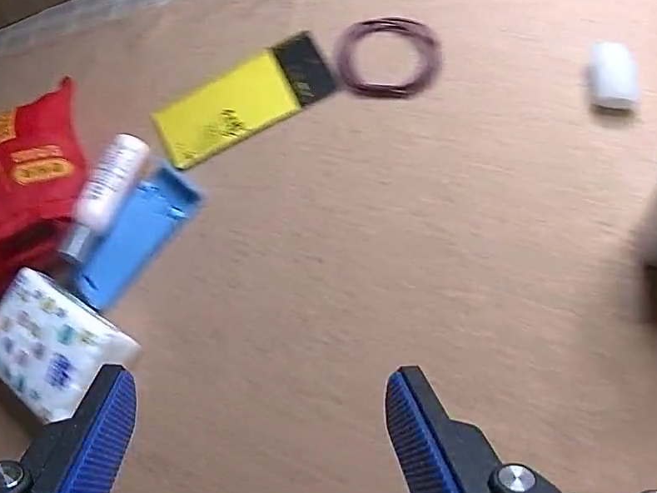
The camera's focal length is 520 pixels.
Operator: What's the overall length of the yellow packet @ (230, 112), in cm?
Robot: Maybe 10.1 cm.
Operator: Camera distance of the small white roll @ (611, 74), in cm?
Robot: 18.3 cm from the camera.
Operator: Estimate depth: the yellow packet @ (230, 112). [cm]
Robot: Looks like 26.9 cm.
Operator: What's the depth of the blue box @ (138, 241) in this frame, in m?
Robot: About 0.254 m from the camera.
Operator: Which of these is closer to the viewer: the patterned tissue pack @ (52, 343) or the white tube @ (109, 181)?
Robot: Going with the patterned tissue pack.
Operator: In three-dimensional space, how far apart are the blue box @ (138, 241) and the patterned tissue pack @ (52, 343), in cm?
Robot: About 6.7 cm.
